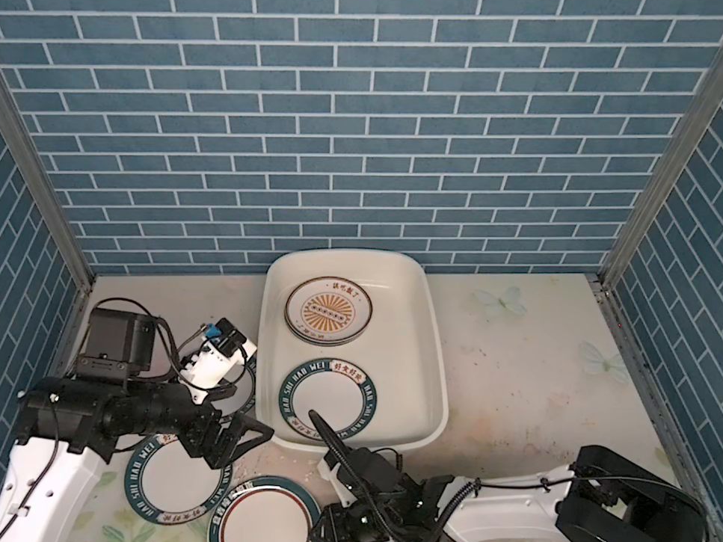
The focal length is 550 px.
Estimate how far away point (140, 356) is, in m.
0.566
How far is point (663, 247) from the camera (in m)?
1.083
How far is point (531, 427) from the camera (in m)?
0.997
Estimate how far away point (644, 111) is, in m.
0.978
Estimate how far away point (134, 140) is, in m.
1.013
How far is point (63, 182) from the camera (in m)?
1.085
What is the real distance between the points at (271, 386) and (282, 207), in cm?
37.1
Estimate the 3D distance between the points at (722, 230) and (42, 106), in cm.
117.9
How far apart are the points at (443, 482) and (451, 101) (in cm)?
65.4
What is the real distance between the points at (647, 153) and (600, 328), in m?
0.356
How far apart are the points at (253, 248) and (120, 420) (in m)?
0.760
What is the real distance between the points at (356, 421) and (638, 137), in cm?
73.7
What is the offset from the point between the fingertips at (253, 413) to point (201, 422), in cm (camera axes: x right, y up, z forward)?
-4.4, 0.6, -9.5
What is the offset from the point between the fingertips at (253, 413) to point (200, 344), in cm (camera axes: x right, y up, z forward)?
-4.5, 9.1, -10.0
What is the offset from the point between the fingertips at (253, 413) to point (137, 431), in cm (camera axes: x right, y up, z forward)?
-10.5, 0.1, -12.1
